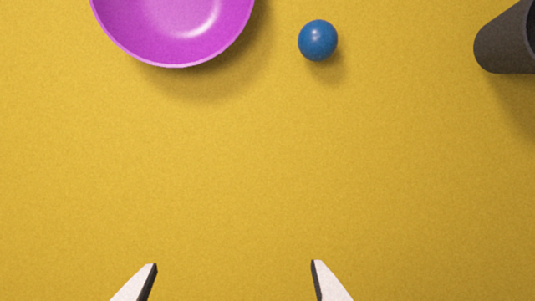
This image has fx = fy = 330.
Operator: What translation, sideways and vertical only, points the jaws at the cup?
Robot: Right 24.8 cm; up 7.0 cm.
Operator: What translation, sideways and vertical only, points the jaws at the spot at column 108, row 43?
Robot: Left 15.3 cm; up 6.4 cm.
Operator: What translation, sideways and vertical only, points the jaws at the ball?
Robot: Right 7.2 cm; up 7.0 cm.
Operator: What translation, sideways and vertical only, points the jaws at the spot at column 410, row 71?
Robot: Right 18.6 cm; up 3.3 cm.
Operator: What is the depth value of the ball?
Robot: Around 32.4 cm.
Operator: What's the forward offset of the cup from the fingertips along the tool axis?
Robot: Around 20.9 cm.
